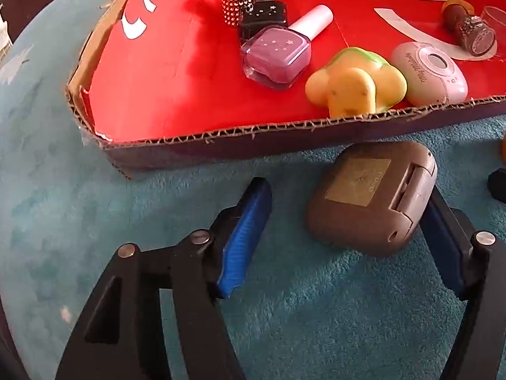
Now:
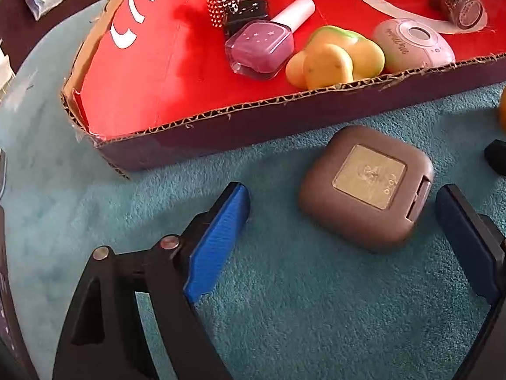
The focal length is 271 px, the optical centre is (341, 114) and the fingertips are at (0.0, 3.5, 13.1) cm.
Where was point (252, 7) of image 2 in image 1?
[269, 10]
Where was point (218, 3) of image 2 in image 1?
[234, 1]
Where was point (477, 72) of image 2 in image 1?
[489, 107]
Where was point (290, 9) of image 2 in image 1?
[308, 17]
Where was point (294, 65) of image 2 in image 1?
[315, 83]
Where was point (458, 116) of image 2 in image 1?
[465, 146]
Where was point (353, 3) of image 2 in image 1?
[369, 17]
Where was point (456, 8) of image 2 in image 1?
[471, 36]
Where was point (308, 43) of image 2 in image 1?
[332, 63]
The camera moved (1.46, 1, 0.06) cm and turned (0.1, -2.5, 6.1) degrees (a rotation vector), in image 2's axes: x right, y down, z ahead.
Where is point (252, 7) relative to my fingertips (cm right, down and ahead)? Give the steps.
In image 1: (269, 10)
Lens distortion: too large to triangulate
Estimated depth: about 17.8 cm
Right of the camera: about -6.4 cm
Down from the camera: about -7.7 cm
From the fingertips = (right, down, depth) - fingertips = (-6.4, -7.7, 17.8) - (0.0, 3.5, 13.1) = (-6.4, -11.2, 4.7) cm
If I closed now, would that point be between the fingertips? no
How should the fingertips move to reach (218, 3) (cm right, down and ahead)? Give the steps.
In image 1: (234, 1)
Lens distortion: too large to triangulate
Estimated depth: about 18.0 cm
Right of the camera: about -9.4 cm
Down from the camera: about -8.5 cm
From the fingertips = (right, down, depth) - fingertips = (-9.4, -8.5, 18.0) - (0.0, 3.5, 13.1) = (-9.4, -12.0, 4.9) cm
If I closed now, would that point be between the fingertips? no
